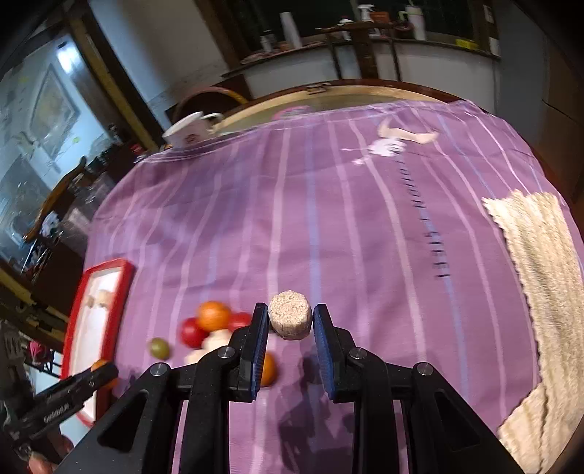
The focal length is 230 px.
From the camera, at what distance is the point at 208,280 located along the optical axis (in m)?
0.255

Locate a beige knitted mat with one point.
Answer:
[540, 261]

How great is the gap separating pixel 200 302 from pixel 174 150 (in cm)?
37.6

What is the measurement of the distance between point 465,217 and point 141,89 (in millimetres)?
2242

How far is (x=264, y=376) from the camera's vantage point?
15.5 cm

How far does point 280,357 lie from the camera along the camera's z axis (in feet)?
0.598

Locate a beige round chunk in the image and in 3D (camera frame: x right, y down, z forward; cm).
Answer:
(291, 319), at (0.1, 3.5, 11.1)

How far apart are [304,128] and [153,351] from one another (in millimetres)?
439

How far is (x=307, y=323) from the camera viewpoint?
0.113 meters

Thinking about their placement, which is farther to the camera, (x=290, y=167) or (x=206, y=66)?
(x=206, y=66)

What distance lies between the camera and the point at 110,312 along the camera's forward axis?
0.246 m

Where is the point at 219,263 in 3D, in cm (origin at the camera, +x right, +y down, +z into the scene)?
(-8.4, 1.5, 26.3)

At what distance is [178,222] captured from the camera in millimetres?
347

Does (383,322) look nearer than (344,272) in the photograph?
Yes

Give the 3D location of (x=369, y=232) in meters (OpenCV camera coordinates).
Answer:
(0.083, -0.020, 0.220)

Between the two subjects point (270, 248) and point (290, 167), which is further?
point (290, 167)

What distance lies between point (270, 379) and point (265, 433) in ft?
0.178

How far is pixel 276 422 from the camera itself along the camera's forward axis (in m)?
0.147

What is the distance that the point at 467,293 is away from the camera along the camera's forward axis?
156 millimetres
